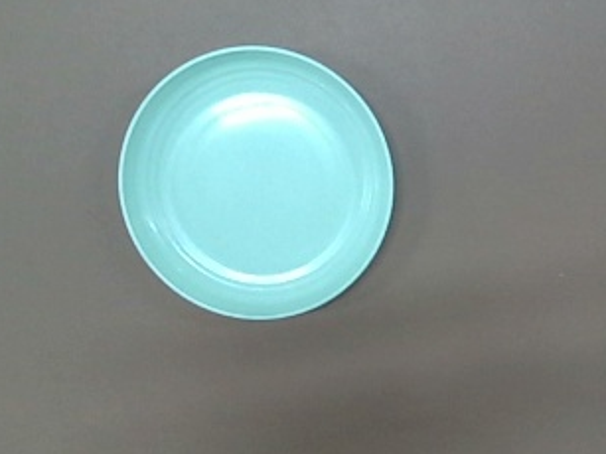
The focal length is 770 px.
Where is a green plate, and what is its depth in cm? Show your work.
Position in the image: (255, 172)
Opposite edges: (119, 182), (391, 182)
Span in the image = 391 - 119 = 272 px
Real span: about 19.6 cm
Distance from the camera = focal length * real span / span in the image = 770 * 19.6 / 272 = 55.5 cm
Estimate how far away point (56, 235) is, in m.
0.576
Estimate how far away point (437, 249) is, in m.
0.585
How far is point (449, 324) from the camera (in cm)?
59.4
